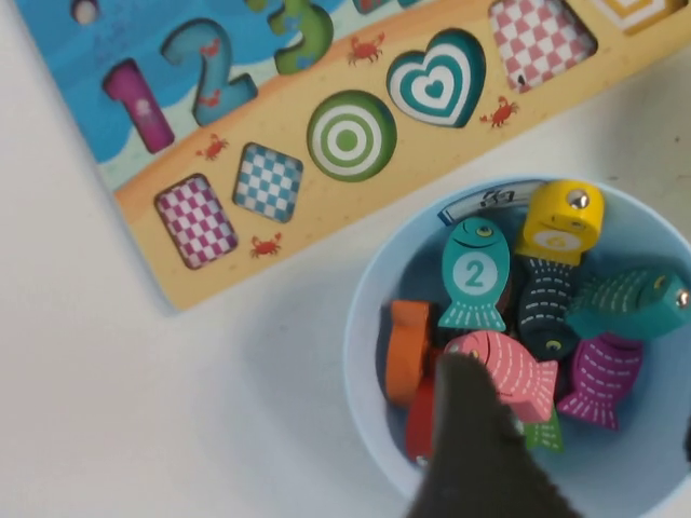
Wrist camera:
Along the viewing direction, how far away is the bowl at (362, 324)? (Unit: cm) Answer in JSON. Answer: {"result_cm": 22.5}
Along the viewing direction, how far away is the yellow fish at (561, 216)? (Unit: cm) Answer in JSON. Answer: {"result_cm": 20.5}
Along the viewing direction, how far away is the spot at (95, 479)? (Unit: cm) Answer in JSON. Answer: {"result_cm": 27.9}
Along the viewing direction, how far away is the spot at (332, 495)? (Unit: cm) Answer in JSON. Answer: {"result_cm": 26.6}
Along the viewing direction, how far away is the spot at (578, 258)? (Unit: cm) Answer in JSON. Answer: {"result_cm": 23.0}
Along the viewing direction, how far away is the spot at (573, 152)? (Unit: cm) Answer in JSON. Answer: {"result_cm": 25.3}
